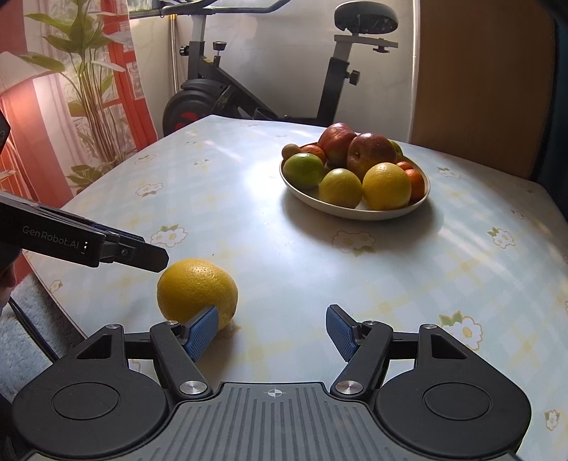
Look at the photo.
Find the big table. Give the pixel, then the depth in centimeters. column 247, row 220, 30 cm
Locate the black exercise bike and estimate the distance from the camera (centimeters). column 227, row 93, 89 cm
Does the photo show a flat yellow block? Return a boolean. false
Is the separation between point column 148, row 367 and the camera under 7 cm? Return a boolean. false
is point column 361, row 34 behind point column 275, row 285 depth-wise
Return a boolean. true
